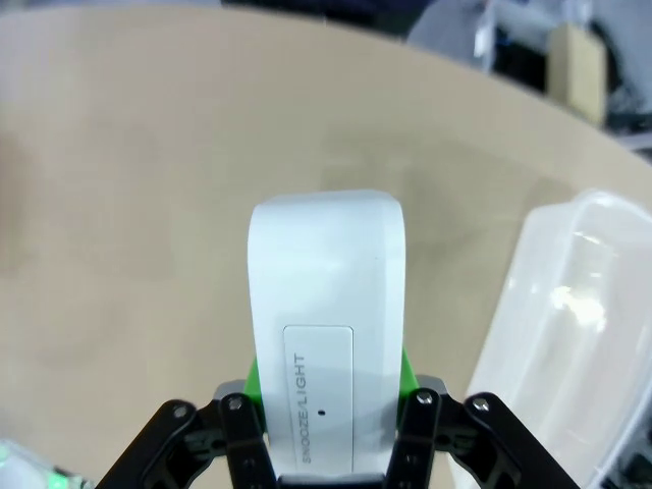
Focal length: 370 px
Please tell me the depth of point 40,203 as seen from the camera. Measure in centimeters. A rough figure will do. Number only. 31
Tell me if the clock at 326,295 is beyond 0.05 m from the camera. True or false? True.
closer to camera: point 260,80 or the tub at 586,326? point 260,80
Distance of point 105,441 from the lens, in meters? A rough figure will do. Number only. 0.36
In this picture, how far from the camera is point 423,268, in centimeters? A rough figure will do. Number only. 34
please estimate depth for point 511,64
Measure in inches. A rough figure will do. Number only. 43
